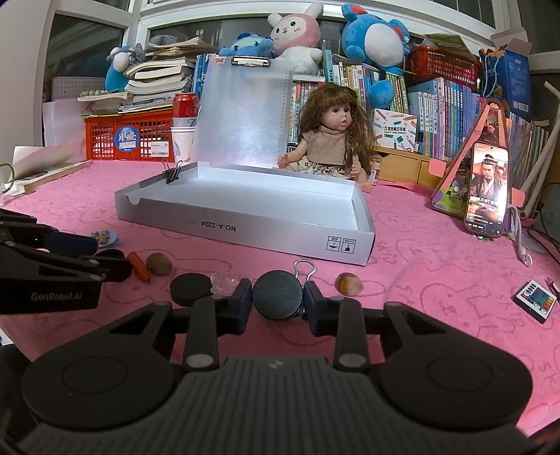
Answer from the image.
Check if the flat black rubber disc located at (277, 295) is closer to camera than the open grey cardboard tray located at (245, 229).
Yep.
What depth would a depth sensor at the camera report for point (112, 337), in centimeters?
5.7 cm.
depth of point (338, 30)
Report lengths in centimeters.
67.9 cm.
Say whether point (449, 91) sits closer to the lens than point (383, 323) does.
Nope.
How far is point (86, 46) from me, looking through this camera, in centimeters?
56.0 cm.
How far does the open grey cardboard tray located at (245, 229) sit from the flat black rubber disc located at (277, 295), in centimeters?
11.8 cm.
